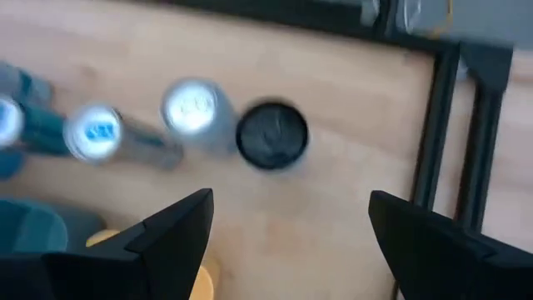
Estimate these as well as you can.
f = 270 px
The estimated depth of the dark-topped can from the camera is 19cm.
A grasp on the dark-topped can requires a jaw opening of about 5cm.
